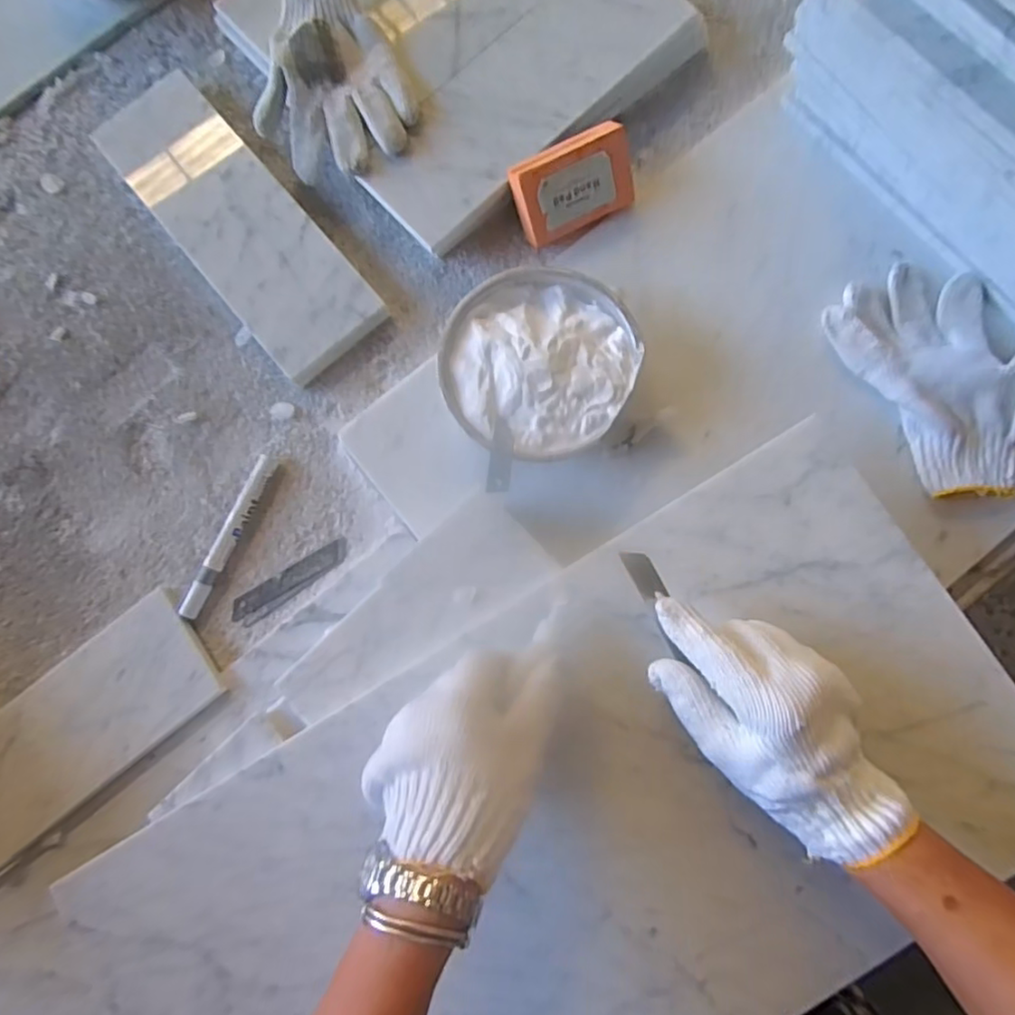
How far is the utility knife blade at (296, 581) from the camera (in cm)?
49.5
